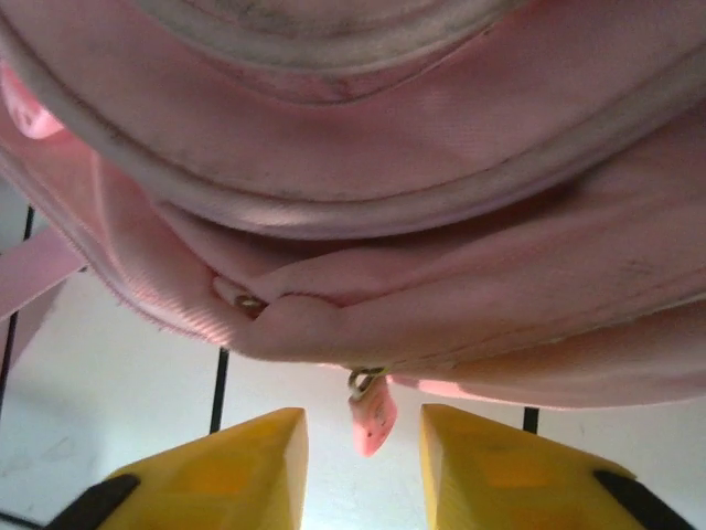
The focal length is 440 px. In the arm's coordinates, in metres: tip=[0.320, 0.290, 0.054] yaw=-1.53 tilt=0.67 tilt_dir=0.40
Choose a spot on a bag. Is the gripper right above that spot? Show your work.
Bag: at (427, 192)
Going straight down, the gripper lands at: (398, 403)
Gap right in the image ≈ 0.019 m
Gap up in the image ≈ 0.043 m
Image right, in the arm's axes = (cos(yaw), sin(yaw)) = (cos(-1.53), sin(-1.53)) = (0.041, -0.999)
Image up, in the arm's axes = (-sin(yaw), cos(yaw)) = (0.999, 0.041)
Move = gap right · image right + gap up · image up = 0.019 · (0.041, -0.999) + 0.043 · (0.999, 0.041) = (0.044, -0.017) m
New position = tip + move = (0.320, 0.290) + (0.044, -0.017) = (0.364, 0.273) m
Distance to move = √(0.044² + (-0.017)²) = 0.047 m
Lined up (within 0.02 m)? 0.047 ≥ 0.02, so no
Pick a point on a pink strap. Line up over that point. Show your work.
Pink strap: at (38, 264)
Going straight down, the gripper lands at: (398, 403)
Gap right in the image ≈ -0.135 m
Gap up in the image ≈ 0.050 m
Image right, in the arm's axes = (cos(yaw), sin(yaw)) = (cos(-1.53), sin(-1.53)) = (0.041, -0.999)
Image up, in the arm's axes = (-sin(yaw), cos(yaw)) = (0.999, 0.041)
Move = gap right · image right + gap up · image up = -0.135 · (0.041, -0.999) + 0.050 · (0.999, 0.041) = (0.044, 0.137) m
New position = tip + move = (0.320, 0.290) + (0.044, 0.137) = (0.364, 0.427) m
Distance to move = √(0.044² + 0.137²) = 0.144 m
Lined up to begin with (within 0.02 m)? 0.144 ≥ 0.02, so no
